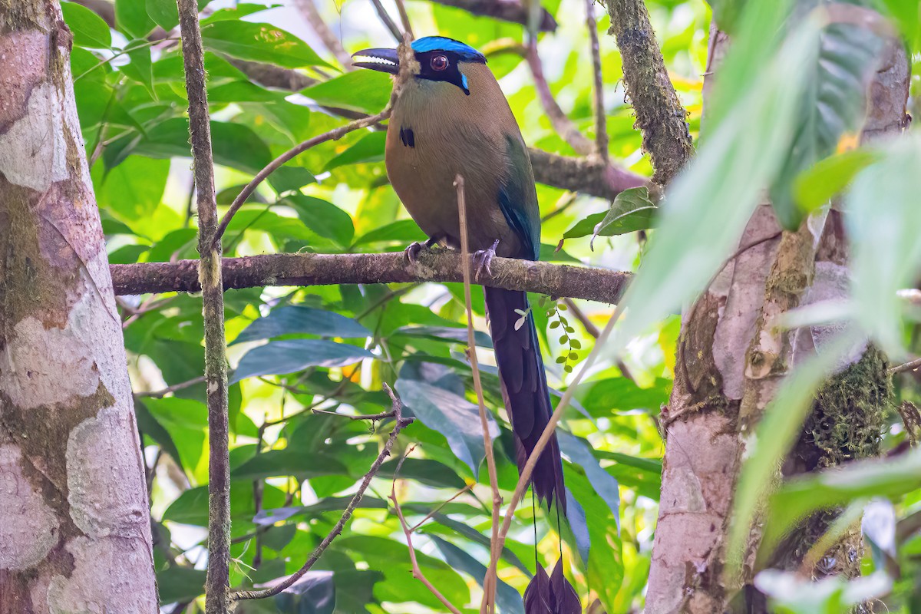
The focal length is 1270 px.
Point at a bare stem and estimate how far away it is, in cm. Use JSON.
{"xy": [346, 513], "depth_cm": 102.3}
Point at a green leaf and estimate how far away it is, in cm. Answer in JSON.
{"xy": [719, 190], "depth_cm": 65.6}
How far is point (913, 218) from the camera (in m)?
0.649
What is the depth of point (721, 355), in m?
1.064
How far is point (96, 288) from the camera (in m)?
0.988
